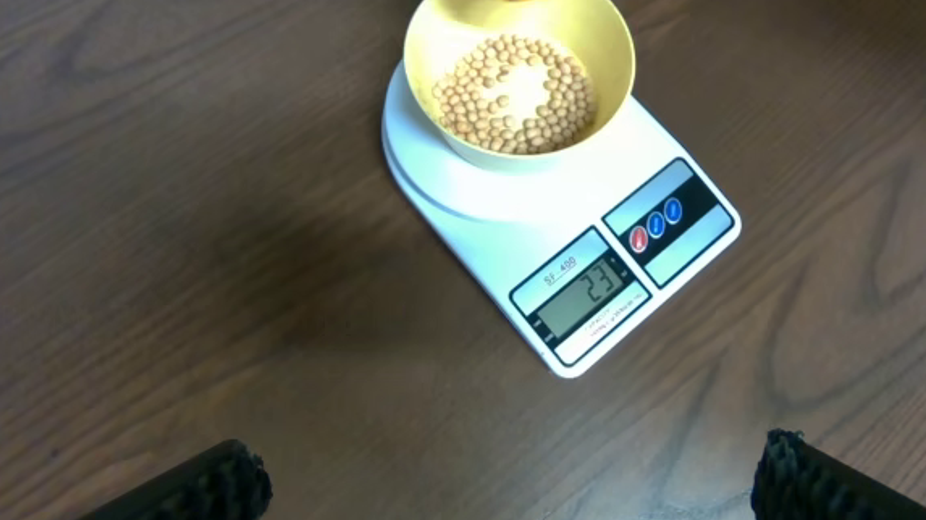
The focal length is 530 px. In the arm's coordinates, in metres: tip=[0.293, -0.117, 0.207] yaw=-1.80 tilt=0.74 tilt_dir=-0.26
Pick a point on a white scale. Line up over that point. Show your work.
White scale: pixel (582, 238)
Going straight down, the gripper lands at: (500, 450)
Gap right in the image ~ 0.046 m
Gap up in the image ~ 0.121 m
Image right, in the arm's axes = (cos(yaw), sin(yaw)) = (cos(-1.80), sin(-1.80)) = (-0.227, -0.974)
Image up, in the arm's axes = (-sin(yaw), cos(yaw)) = (0.974, -0.227)
Move = gap right * image right + gap up * image up = 0.046 * (-0.227, -0.974) + 0.121 * (0.974, -0.227) = (0.107, -0.072) m
Target = tip + move = (0.293, -0.117) + (0.107, -0.072) = (0.400, -0.189) m
Distance to move = sqrt(0.107**2 + (-0.072)**2) = 0.129 m
Already lined up (within 0.02 m)? 0.129 >= 0.02, so no
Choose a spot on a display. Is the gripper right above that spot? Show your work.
Display: pixel (597, 285)
Going straight down, the gripper lands at: (500, 450)
Gap right in the image ~ 0.054 m
Gap up in the image ~ 0.094 m
Image right, in the arm's axes = (cos(yaw), sin(yaw)) = (cos(-1.80), sin(-1.80)) = (-0.227, -0.974)
Image up, in the arm's axes = (-sin(yaw), cos(yaw)) = (0.974, -0.227)
Move = gap right * image right + gap up * image up = 0.054 * (-0.227, -0.974) + 0.094 * (0.974, -0.227) = (0.079, -0.074) m
Target = tip + move = (0.293, -0.117) + (0.079, -0.074) = (0.372, -0.191) m
Distance to move = sqrt(0.079**2 + (-0.074)**2) = 0.108 m
Lined up (within 0.02 m)? 0.108 >= 0.02, so no
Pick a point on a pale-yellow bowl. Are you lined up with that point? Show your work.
Pale-yellow bowl: pixel (576, 20)
Going straight down, the gripper lands at: (500, 450)
Gap right in the image ~ 0.038 m
Gap up in the image ~ 0.236 m
Image right, in the arm's axes = (cos(yaw), sin(yaw)) = (cos(-1.80), sin(-1.80)) = (-0.227, -0.974)
Image up, in the arm's axes = (-sin(yaw), cos(yaw)) = (0.974, -0.227)
Move = gap right * image right + gap up * image up = 0.038 * (-0.227, -0.974) + 0.236 * (0.974, -0.227) = (0.221, -0.091) m
Target = tip + move = (0.293, -0.117) + (0.221, -0.091) = (0.514, -0.208) m
Distance to move = sqrt(0.221**2 + (-0.091)**2) = 0.239 m
Lined up (within 0.02 m)? 0.239 >= 0.02, so no
